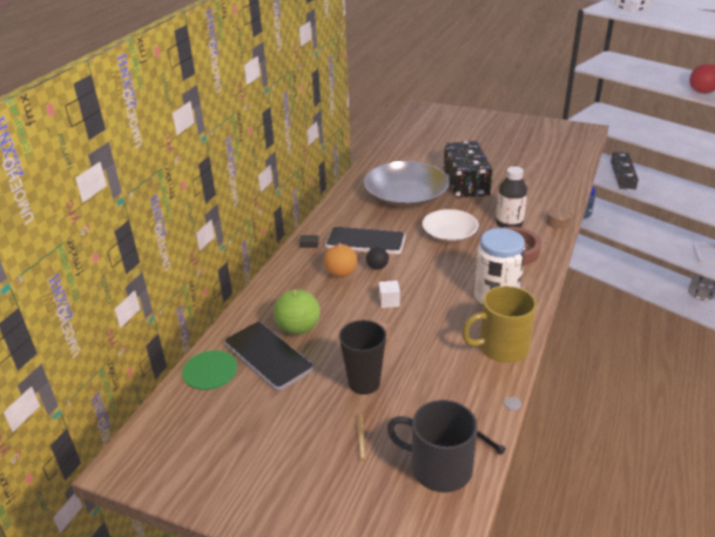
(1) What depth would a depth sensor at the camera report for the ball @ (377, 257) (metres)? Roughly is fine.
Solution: 1.3 metres
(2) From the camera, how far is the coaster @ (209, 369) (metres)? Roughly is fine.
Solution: 1.1 metres
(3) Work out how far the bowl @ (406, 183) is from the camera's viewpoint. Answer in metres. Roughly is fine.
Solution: 1.6 metres
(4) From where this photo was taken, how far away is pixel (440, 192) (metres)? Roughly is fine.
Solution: 1.5 metres
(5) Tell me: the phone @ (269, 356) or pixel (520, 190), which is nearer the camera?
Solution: the phone @ (269, 356)
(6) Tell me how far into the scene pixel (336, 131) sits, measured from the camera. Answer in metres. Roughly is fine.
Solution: 2.0 metres
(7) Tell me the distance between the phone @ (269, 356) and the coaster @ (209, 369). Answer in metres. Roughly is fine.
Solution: 0.1 metres
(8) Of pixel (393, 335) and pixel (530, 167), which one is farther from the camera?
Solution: pixel (530, 167)
